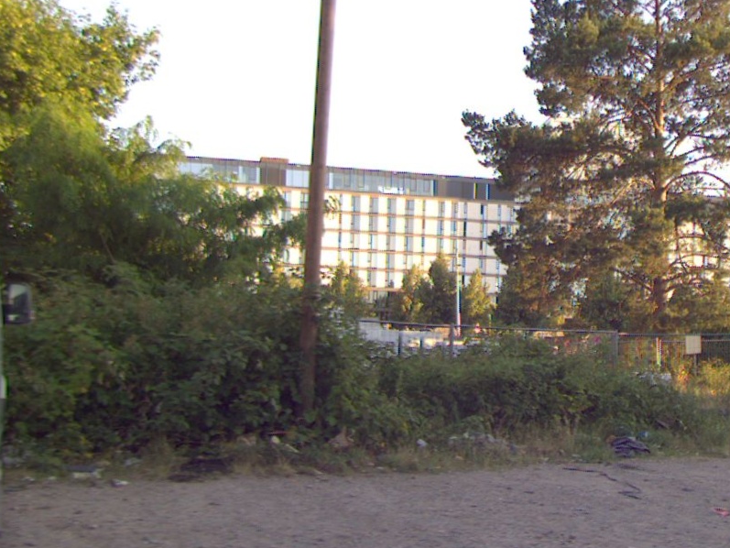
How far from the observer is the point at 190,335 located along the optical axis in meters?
10.0

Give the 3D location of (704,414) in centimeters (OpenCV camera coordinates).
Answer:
(551, 216, 1394)

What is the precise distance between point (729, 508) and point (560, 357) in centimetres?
624

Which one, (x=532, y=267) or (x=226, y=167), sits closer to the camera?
(x=226, y=167)

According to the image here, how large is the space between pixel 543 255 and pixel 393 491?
23482mm

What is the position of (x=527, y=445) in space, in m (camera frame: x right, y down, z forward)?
(2.03, 2.07, 11.05)

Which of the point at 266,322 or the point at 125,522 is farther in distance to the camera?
the point at 266,322

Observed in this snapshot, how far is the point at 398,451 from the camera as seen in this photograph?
33.3 feet

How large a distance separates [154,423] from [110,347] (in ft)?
2.87

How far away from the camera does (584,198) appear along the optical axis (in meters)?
30.9

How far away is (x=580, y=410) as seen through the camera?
42.5ft

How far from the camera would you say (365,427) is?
10.3 meters

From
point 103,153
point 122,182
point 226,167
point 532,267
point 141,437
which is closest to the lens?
point 141,437

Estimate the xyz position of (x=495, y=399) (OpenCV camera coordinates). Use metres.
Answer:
(1.77, 1.64, 12.09)

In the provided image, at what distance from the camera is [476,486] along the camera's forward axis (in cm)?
851

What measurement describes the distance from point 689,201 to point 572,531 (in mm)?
23266

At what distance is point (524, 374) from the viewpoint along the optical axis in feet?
40.3

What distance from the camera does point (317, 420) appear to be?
10.4 meters

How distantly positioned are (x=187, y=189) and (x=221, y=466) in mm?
9061

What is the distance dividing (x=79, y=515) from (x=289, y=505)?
5.20 ft

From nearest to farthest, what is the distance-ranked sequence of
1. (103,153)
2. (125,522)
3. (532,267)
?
(125,522) → (103,153) → (532,267)

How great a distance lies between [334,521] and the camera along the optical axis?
6795 mm
